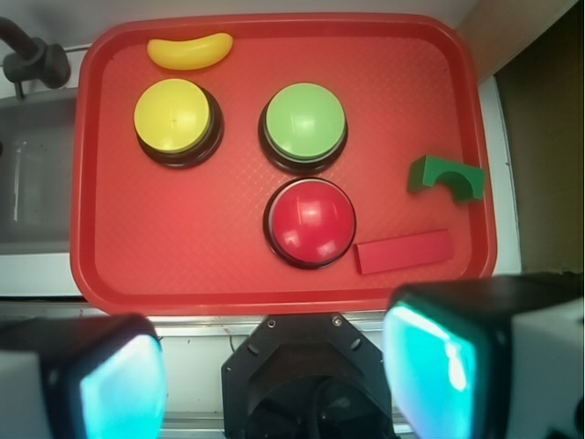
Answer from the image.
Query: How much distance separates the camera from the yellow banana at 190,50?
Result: Around 11.3 in.
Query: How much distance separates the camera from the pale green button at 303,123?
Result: Around 10.6 in.
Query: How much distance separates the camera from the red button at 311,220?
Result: Around 10.5 in.
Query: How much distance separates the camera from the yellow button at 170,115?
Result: Around 10.5 in.
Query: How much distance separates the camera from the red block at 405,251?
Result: Around 11.1 in.
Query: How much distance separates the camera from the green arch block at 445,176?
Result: Around 11.2 in.
